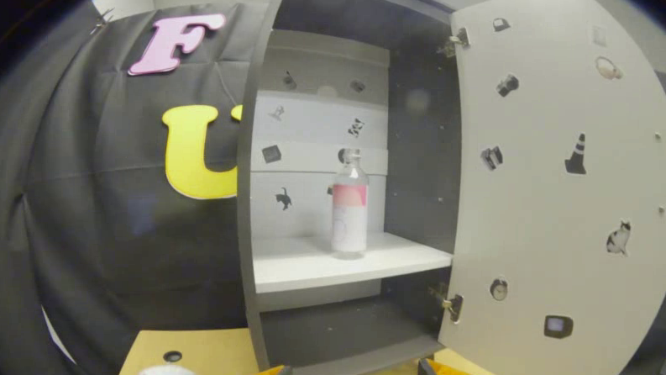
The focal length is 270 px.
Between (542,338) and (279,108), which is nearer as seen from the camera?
(542,338)

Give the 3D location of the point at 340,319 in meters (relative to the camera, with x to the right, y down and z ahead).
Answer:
(0.013, 0.346, 0.552)

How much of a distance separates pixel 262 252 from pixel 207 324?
19.50 inches

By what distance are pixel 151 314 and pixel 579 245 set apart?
105.5cm

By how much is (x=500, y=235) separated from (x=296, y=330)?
0.466 m

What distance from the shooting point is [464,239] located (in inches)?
16.74

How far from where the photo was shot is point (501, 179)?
36.2 cm

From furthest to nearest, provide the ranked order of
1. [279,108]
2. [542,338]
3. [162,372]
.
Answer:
[279,108]
[162,372]
[542,338]

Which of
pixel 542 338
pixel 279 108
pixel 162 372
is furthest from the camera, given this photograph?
pixel 279 108

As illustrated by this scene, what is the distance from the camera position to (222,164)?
2.430 feet

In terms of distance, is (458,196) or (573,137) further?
(458,196)

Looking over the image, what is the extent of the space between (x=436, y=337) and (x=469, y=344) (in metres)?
0.099

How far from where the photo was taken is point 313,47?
64.8cm

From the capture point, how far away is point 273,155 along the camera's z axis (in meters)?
0.618

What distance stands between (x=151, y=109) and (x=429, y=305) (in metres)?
0.975

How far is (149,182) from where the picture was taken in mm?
650

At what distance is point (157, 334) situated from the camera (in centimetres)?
60.2

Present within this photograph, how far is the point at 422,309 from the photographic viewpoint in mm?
514

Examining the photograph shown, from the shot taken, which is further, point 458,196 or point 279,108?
point 279,108

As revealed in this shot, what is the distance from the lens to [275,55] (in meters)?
0.613

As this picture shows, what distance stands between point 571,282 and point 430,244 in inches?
12.67

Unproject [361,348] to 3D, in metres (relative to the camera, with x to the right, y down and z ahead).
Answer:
(0.051, 0.352, 0.432)

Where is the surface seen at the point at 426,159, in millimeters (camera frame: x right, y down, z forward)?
(201, -75, 562)
